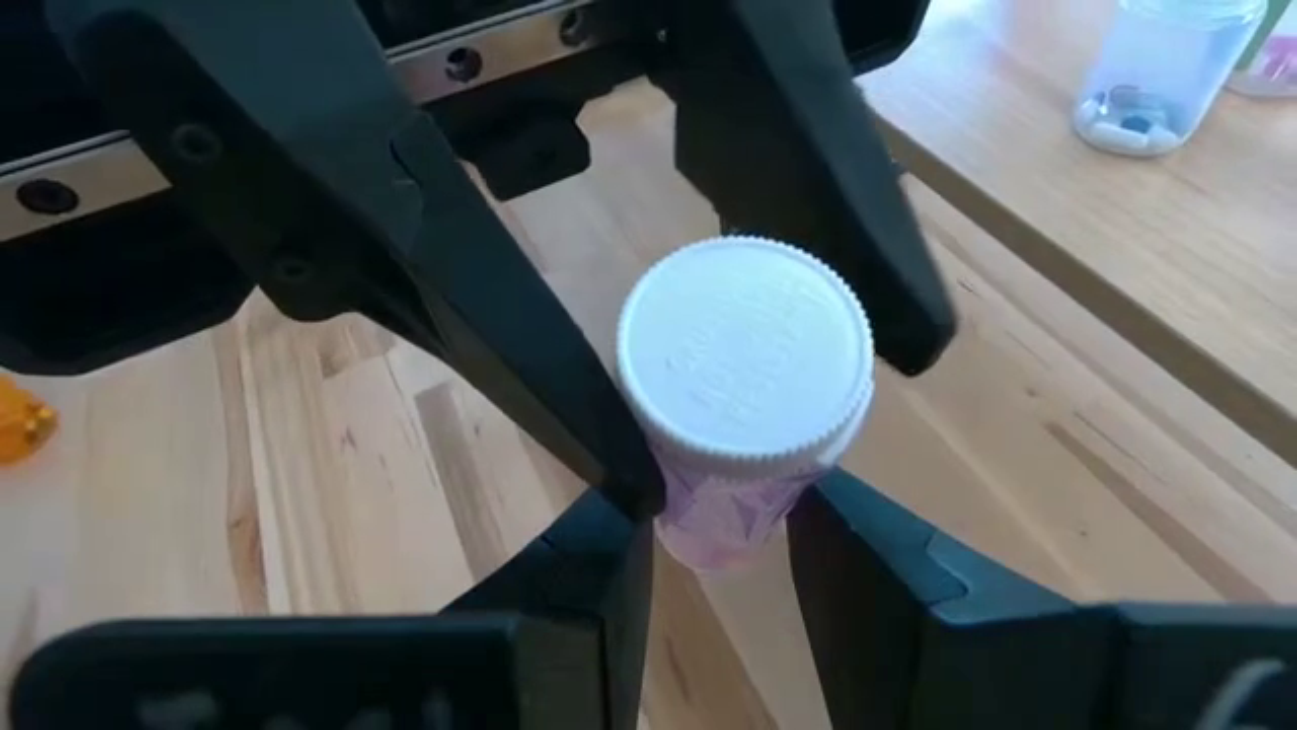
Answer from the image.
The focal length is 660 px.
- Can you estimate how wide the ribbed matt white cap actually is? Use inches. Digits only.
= 1.0
